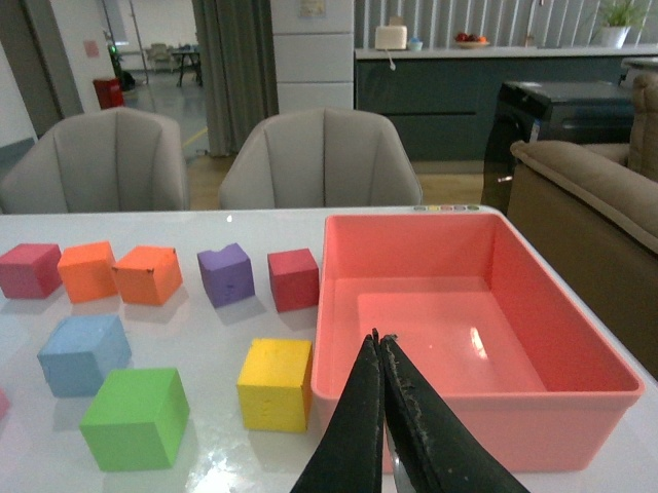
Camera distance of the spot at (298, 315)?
I'd say 0.547 m.
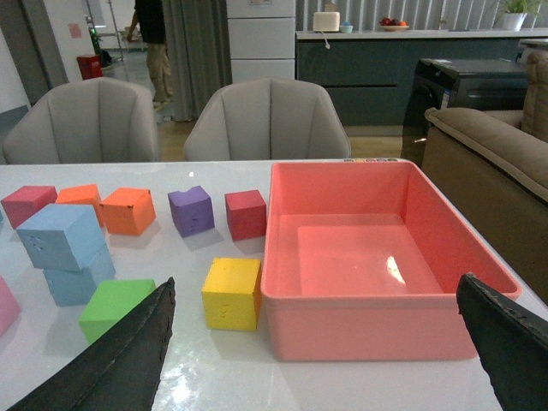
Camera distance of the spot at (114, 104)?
I'd say 1.018 m.
